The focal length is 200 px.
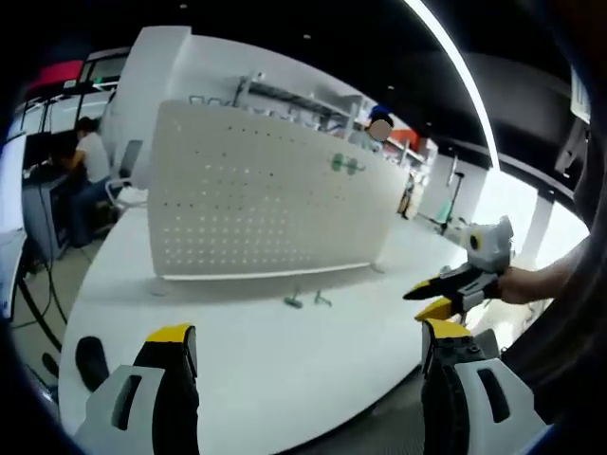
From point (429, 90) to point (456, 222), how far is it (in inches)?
104.53

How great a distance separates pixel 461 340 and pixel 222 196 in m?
0.400

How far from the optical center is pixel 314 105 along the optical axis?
7.860 ft

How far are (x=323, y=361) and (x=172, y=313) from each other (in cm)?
29.6

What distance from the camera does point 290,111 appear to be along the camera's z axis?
2.590 meters

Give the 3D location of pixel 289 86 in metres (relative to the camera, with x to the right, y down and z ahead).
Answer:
(-0.248, -2.138, 2.415)

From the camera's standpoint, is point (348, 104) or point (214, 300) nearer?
point (214, 300)

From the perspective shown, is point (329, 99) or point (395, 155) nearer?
point (329, 99)

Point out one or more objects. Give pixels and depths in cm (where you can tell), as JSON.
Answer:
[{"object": "seated person", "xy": [87, 171]}, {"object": "white pegboard", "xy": [266, 204], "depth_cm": 41.6}, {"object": "dark computer mouse", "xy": [91, 360]}, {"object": "white table", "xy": [285, 370], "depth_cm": 27.1}]

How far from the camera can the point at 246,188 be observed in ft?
1.246

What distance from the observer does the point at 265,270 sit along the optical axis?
49.4 centimetres

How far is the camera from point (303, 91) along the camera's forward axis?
2548mm

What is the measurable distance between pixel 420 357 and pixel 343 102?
11.202ft

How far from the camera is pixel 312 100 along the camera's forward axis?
2167mm

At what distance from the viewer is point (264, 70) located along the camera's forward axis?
2128mm

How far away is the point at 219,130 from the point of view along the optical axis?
0.303 m

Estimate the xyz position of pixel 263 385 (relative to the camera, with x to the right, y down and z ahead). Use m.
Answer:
(-0.065, 0.232, 0.234)
